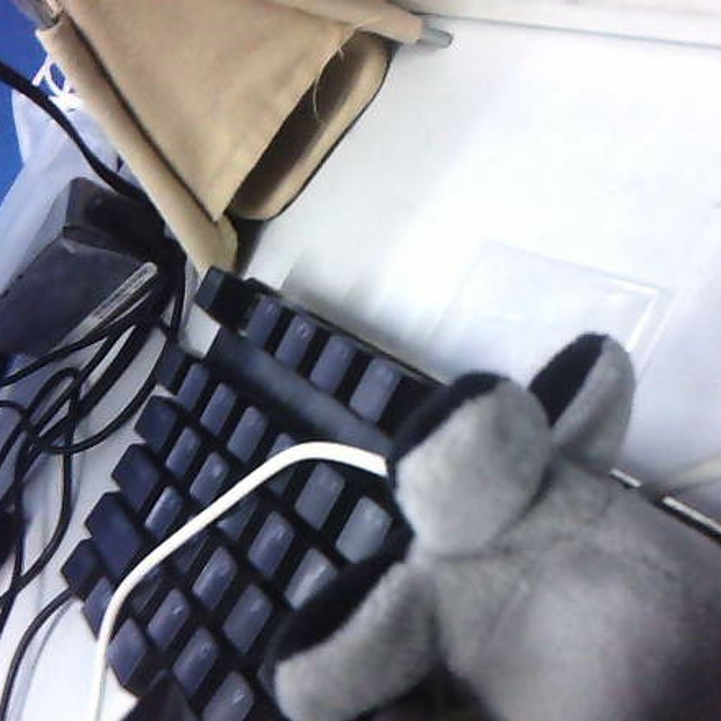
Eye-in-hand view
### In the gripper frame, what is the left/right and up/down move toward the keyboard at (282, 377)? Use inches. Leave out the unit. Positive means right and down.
(-0.9, 1.3)

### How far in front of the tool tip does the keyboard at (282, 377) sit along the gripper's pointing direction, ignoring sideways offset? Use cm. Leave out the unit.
13.1

